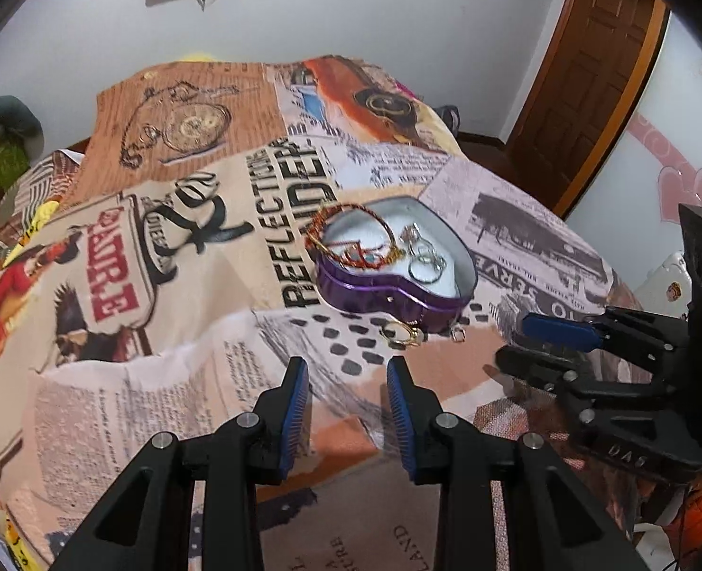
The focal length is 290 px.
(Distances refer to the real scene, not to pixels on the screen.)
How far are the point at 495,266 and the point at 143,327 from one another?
0.900ft

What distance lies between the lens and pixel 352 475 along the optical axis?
110mm

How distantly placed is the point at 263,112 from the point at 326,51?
3.429 ft

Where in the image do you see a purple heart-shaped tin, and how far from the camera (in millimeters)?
(372, 295), 170 millimeters

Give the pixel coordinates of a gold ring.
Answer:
(401, 335)

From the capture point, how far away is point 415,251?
194 mm

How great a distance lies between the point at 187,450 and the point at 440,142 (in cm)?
69.1

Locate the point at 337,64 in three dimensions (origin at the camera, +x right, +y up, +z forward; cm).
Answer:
(-3.3, 59.1, 61.4)

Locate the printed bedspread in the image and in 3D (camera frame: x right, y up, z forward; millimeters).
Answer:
(168, 404), at (-103, -67, 131)

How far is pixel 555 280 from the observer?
0.728 ft

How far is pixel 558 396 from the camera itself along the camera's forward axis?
107 millimetres

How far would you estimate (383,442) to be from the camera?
12.3cm

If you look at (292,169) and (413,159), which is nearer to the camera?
(292,169)

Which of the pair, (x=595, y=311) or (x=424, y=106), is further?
(x=424, y=106)

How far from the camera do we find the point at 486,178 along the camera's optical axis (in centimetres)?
32.7

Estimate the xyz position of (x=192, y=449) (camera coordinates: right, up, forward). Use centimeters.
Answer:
(-4.6, -4.7, 6.5)

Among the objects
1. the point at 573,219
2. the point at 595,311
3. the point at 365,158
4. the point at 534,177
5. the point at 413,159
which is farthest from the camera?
the point at 534,177

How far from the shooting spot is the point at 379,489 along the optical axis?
0.344 ft

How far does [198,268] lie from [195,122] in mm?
407

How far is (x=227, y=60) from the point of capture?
94.1cm
